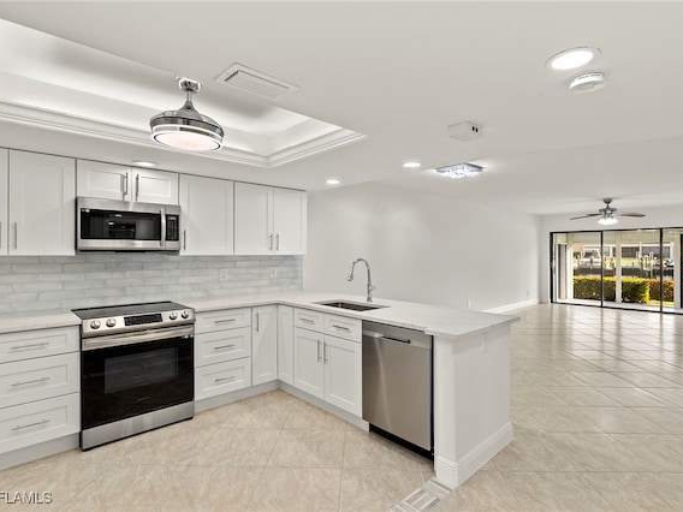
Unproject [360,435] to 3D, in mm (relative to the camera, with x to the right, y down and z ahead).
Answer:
(152, 1426, 2957)

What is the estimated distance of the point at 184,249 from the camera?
11.9ft

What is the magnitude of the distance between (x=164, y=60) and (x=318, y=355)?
2.56 m

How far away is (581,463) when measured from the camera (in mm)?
2520

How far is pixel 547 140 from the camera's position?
254cm

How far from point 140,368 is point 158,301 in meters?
0.86

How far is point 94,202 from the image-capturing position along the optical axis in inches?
121

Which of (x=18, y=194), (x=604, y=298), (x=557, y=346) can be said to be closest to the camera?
(x=18, y=194)

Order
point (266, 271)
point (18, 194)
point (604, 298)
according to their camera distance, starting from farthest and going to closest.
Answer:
point (604, 298)
point (266, 271)
point (18, 194)

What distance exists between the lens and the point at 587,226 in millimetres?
9395

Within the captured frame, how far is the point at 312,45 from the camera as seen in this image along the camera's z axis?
1.43 meters

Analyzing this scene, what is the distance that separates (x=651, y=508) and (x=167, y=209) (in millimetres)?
4056

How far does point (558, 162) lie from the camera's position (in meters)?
4.27

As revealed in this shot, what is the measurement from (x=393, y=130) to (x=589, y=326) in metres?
6.95

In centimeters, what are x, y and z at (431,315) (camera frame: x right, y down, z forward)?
(70, 47, 290)

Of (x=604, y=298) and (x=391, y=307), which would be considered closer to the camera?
(x=391, y=307)

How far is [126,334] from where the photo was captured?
294 centimetres

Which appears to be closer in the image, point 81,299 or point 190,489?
point 190,489

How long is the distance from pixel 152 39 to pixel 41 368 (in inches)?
96.1

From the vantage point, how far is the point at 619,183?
5.37 meters

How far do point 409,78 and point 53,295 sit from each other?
3.31 m

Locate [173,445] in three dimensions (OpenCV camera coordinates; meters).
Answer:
(-1.26, 1.43, 2.86)
